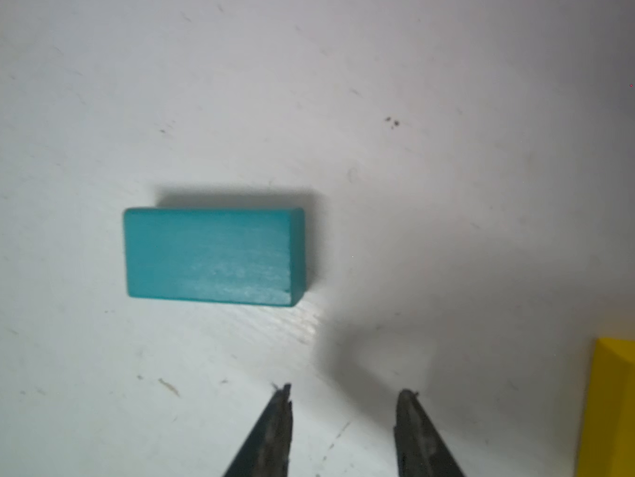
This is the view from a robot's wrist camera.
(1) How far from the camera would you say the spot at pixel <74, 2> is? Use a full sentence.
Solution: The spot at pixel <74, 2> appears at a camera distance of 11.7 centimeters.
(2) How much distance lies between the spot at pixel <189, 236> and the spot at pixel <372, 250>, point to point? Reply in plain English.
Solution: Straight-line distance, the spot at pixel <189, 236> to the spot at pixel <372, 250>: 5.8 centimeters.
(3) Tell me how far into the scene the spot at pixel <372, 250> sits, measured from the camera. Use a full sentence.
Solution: Measured from the camera, the spot at pixel <372, 250> is 10.6 centimeters away.
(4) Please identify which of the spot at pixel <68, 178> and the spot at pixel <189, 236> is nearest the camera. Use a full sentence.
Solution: Of the spot at pixel <189, 236> and the spot at pixel <68, 178>, the one nearer the lens is the spot at pixel <189, 236>.
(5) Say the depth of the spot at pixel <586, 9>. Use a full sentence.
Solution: The camera sees the spot at pixel <586, 9> at a depth of 8.4 centimeters.
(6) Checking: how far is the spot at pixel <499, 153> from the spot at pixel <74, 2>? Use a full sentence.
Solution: A string stretched from the spot at pixel <499, 153> to the spot at pixel <74, 2> would measure 15.6 centimeters.
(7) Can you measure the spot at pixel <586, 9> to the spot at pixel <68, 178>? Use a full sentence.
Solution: The distance from the spot at pixel <586, 9> to the spot at pixel <68, 178> is 18.2 centimeters.
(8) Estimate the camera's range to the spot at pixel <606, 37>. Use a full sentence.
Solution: The spot at pixel <606, 37> lies at roughly 8.4 centimeters from the camera.
